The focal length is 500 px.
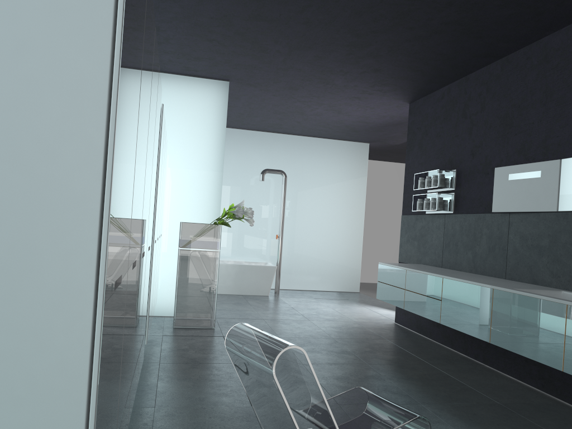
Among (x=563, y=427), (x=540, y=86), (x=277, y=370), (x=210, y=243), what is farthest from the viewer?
(x=210, y=243)

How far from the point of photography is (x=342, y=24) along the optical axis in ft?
17.9

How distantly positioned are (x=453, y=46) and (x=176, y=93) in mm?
4124

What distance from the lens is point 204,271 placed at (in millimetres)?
7048

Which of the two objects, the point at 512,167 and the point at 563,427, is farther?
the point at 512,167

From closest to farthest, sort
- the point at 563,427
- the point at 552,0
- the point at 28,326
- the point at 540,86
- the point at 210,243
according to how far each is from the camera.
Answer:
the point at 28,326
the point at 563,427
the point at 552,0
the point at 540,86
the point at 210,243

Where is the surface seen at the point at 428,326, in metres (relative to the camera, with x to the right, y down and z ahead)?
(2.14, 1.52, 7.43)

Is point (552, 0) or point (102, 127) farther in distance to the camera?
point (552, 0)

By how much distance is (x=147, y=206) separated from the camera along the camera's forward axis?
10.3ft

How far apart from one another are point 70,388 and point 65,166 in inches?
23.8

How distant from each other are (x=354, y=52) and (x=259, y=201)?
603 cm

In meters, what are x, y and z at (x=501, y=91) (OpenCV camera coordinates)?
(2.65, -1.65, 6.11)

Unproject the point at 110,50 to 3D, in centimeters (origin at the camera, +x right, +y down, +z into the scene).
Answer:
(-48, -48, 136)

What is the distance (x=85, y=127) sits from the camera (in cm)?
135

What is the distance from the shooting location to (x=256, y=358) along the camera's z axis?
111 inches

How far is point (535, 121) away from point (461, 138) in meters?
1.47

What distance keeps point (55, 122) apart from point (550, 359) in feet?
13.5

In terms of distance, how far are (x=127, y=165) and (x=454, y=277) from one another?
455 centimetres

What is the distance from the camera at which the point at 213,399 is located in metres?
4.27

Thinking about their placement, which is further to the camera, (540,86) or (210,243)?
(210,243)

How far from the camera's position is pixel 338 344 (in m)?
6.63

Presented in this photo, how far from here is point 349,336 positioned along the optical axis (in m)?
7.18

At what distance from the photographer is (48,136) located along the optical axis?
4.35ft
